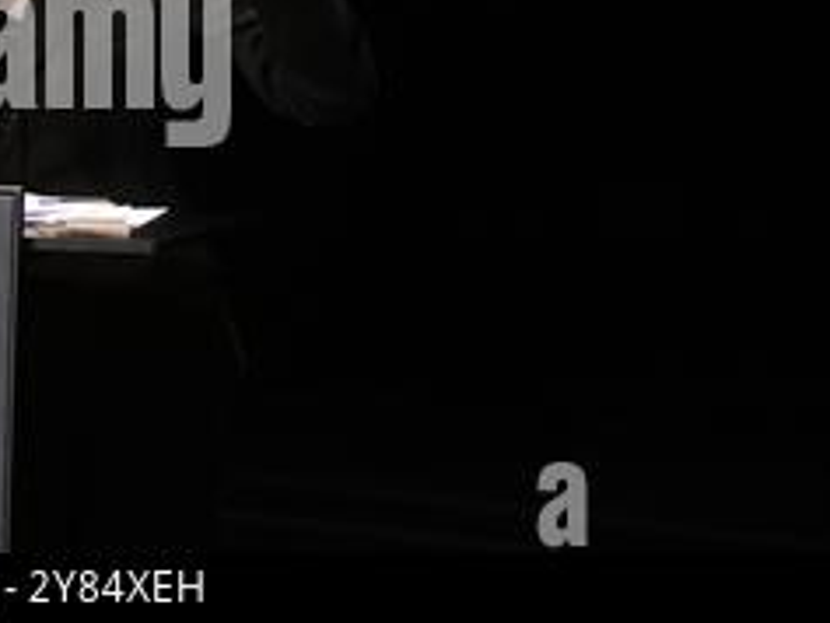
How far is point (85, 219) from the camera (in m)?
5.324
